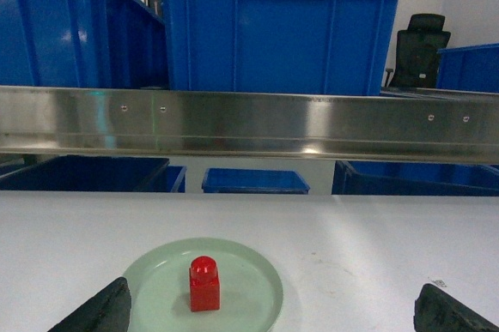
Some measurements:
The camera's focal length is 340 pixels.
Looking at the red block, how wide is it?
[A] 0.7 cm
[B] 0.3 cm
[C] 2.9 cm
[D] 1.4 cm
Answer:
C
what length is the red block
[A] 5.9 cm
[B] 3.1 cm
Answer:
A
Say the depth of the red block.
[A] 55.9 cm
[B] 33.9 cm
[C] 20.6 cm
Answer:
B
